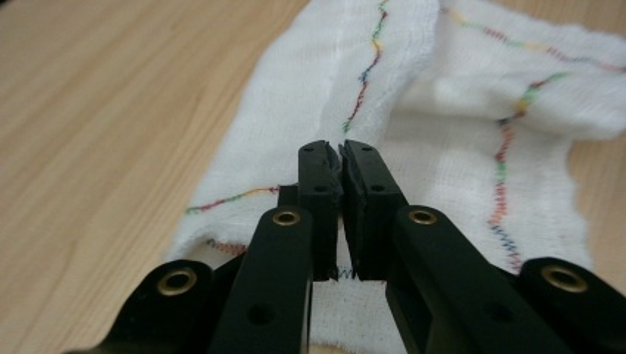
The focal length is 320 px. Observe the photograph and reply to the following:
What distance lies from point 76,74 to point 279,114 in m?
0.165

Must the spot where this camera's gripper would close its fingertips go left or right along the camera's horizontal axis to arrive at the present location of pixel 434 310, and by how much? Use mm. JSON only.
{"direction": "right", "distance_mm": 17}

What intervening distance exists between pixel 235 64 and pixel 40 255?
6.13 inches

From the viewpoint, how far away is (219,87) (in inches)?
8.14

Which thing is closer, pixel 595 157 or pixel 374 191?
pixel 374 191

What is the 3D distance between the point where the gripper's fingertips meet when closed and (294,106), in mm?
84

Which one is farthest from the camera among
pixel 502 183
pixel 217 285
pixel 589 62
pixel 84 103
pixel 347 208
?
pixel 84 103

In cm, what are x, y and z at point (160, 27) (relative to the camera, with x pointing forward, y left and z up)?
(24.6, 11.8, 11.6)

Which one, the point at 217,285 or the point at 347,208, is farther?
the point at 347,208

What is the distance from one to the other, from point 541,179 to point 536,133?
25 mm

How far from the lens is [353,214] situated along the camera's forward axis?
0.299 feet

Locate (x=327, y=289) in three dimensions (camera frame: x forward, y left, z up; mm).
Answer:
(128, -6, -45)

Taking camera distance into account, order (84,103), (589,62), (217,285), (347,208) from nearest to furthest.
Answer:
(217,285), (347,208), (589,62), (84,103)

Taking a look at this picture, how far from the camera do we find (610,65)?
0.580 ft

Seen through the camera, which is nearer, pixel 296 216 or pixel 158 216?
pixel 296 216

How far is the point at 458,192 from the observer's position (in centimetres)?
15.1

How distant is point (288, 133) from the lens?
0.575ft

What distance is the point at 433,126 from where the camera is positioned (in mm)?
167

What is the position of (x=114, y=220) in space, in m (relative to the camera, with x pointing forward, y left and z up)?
(0.169, 0.106, -0.023)

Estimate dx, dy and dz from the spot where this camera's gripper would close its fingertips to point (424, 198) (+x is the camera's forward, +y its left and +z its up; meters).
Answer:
(0.044, -0.048, -0.015)

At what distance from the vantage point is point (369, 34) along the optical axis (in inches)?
7.11

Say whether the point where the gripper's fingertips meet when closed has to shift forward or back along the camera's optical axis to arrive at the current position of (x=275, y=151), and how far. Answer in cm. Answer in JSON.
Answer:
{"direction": "forward", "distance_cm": 6.5}

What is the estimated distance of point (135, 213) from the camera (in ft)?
0.557

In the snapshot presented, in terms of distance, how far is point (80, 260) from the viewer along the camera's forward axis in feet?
0.527

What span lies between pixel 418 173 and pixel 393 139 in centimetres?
2.2

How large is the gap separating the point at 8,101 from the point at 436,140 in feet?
0.945

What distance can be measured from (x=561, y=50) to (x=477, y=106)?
0.278 ft
